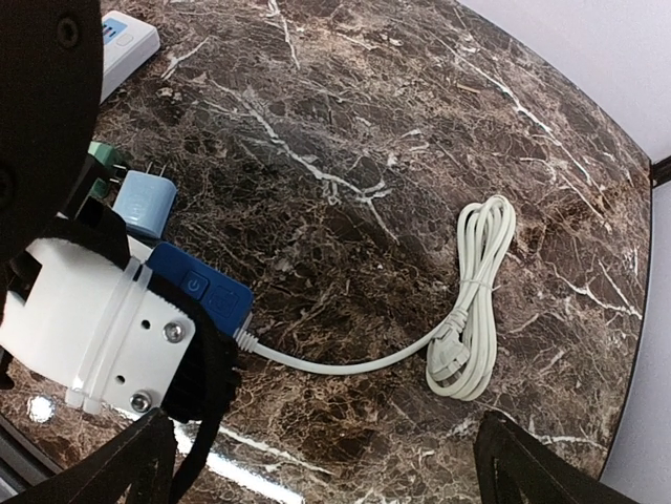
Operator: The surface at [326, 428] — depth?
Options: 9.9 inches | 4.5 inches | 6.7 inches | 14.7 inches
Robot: 9.9 inches
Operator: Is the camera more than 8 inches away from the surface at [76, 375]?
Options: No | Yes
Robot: No
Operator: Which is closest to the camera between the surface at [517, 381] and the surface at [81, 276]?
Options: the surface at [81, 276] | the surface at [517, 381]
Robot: the surface at [81, 276]
